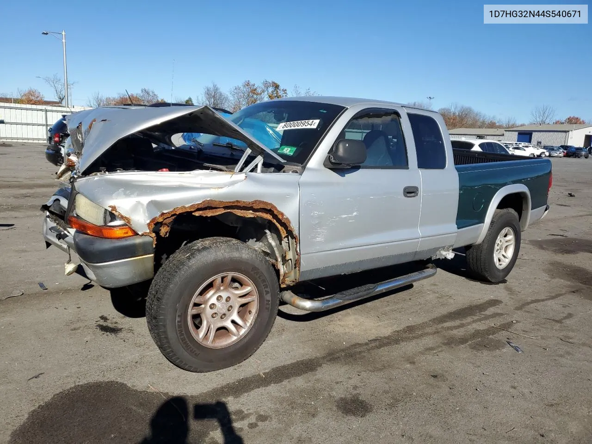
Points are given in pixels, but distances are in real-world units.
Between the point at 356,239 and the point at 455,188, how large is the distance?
1.42 metres

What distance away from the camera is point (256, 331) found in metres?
3.51

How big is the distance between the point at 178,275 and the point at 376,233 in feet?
5.95

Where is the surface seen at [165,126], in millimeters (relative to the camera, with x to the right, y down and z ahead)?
(-1042, -760, 3785)

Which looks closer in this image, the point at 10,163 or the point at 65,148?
the point at 65,148

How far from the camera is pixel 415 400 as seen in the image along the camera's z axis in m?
3.21

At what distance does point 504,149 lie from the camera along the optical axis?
26.5 m

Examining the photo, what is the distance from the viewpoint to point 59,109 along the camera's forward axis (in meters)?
33.2

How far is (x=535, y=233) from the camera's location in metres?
9.23

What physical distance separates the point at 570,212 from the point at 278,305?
36.7 ft

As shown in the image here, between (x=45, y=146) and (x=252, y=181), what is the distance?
28636 mm

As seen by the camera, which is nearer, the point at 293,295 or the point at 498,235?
the point at 293,295

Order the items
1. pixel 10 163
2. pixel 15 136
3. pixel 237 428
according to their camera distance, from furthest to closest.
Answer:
pixel 15 136 → pixel 10 163 → pixel 237 428

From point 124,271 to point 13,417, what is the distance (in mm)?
1027

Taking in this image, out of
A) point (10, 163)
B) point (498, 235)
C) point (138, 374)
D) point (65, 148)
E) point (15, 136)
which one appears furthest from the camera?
point (15, 136)

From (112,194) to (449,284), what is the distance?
13.8ft

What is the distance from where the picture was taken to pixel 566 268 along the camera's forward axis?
6781mm

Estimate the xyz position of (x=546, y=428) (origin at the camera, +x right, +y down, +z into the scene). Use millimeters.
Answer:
(1573, 1300, 2971)

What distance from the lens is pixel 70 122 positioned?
4129 millimetres

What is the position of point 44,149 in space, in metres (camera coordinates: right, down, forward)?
(-13.23, -3.83, 24.91)

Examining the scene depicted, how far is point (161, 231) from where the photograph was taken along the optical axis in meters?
3.13

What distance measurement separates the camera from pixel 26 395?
2990 mm
